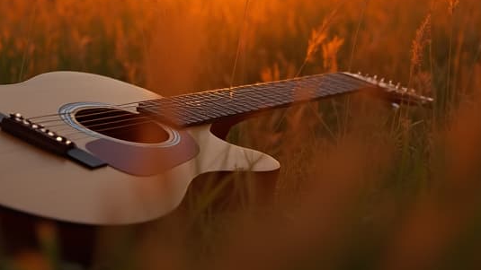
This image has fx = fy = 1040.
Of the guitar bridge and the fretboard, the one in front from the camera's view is the guitar bridge.
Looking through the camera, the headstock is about 145.4 cm away.
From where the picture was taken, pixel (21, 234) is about 102.8 cm away.
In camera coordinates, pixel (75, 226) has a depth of 101.6 cm.
